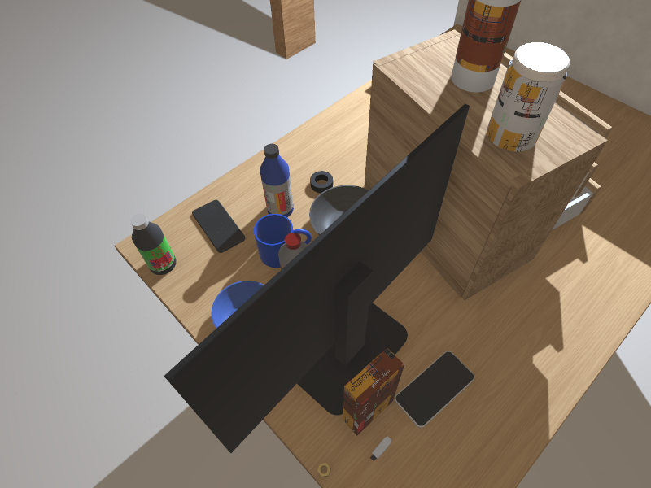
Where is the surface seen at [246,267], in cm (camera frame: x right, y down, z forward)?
(-17.1, 5.0, 102.4)

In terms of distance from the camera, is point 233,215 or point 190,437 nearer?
point 233,215

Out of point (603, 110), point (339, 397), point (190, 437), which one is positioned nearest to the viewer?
point (339, 397)

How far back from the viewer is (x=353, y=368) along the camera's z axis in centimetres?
88.1

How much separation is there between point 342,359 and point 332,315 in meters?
0.16

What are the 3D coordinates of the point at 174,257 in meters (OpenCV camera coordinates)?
(-0.327, 0.029, 1.027)

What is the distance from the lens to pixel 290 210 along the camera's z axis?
1091 millimetres

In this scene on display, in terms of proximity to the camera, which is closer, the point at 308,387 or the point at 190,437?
the point at 308,387

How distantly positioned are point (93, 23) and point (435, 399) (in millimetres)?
3475

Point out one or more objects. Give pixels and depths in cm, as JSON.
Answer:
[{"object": "plug", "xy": [381, 448], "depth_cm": 80.2}, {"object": "phone", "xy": [218, 226], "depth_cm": 107.9}]

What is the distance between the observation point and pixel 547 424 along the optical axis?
2.713 ft

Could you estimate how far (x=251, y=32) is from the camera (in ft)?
10.32

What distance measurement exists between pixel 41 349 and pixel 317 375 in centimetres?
151.6

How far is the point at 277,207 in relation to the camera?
1064mm

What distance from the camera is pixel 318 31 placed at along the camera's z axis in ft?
10.29

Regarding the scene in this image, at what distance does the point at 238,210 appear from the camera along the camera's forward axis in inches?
43.93

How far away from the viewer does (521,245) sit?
2.954 ft

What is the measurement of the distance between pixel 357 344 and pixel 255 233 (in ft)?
1.00
